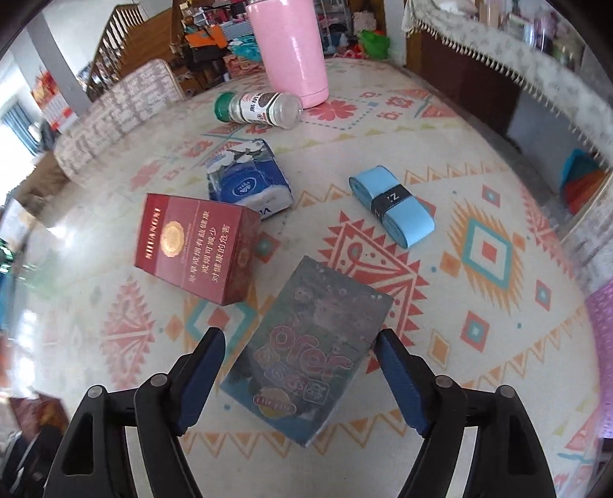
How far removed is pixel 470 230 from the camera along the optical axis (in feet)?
0.47

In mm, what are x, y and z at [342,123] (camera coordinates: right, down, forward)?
(37, -130, 227)

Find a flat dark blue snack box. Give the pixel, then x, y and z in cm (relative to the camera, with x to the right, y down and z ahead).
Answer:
(307, 349), at (0.1, 4.7, 10.7)

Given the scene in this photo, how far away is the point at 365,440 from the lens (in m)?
0.09

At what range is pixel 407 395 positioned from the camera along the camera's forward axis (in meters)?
0.07

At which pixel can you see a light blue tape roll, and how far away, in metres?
(390,204), 0.143 metres

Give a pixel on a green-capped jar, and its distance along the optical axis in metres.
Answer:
[258, 108], 0.215 metres

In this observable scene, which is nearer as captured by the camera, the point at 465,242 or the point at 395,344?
the point at 395,344

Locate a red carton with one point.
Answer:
(196,251)

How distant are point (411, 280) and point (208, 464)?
0.552ft

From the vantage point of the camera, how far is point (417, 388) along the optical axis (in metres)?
0.07

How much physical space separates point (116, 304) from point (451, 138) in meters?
0.36

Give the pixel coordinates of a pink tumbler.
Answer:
[291, 45]

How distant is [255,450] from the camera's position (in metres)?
0.10

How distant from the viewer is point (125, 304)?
0.16 m

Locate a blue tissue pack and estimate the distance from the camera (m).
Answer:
(248, 179), 0.164 m

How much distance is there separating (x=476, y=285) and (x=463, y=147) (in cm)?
14.8

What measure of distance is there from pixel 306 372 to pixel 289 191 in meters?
0.11

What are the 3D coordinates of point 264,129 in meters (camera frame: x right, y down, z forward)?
(-0.045, -0.133, 0.243)

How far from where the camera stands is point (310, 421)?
0.09m

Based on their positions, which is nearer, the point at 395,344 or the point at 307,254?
the point at 395,344

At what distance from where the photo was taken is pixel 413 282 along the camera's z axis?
133 mm

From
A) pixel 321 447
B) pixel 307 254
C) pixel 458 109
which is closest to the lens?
pixel 321 447
